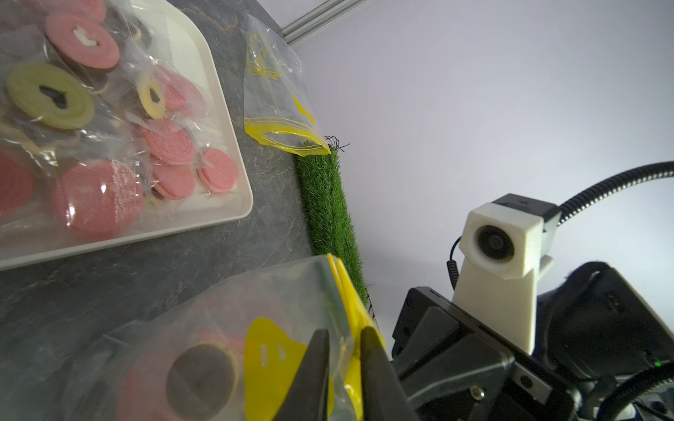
**Question:** How do the spot at (572, 183) and the spot at (545, 263) compare, which is closer to the camera?
A. the spot at (572, 183)
B. the spot at (545, 263)
**Answer:** B

**Question:** What depth would a depth sensor at the camera report for the spot at (420, 298)?
A. 8.9 centimetres
B. 15.7 centimetres
**Answer:** B

**Question:** At what distance from the camera does the spot at (575, 126) appear?
A. 86.1 centimetres
B. 54.4 centimetres
**Answer:** B

**Question:** depth from camera for the spot at (479, 86)
A. 58.2 centimetres
B. 29.0 centimetres
**Answer:** A

**Question:** I'd like to know the distance between the spot at (579, 161) and the spot at (575, 126).
A. 4.7 centimetres
B. 7.6 centimetres
**Answer:** B

**Question:** Depth reading at the spot at (579, 161)?
A. 25.6 centimetres
B. 11.9 centimetres
C. 55.0 centimetres
**Answer:** C

**Question:** Report the depth value at the spot at (388, 167).
A. 65.8 centimetres
B. 38.8 centimetres
C. 22.9 centimetres
**Answer:** A

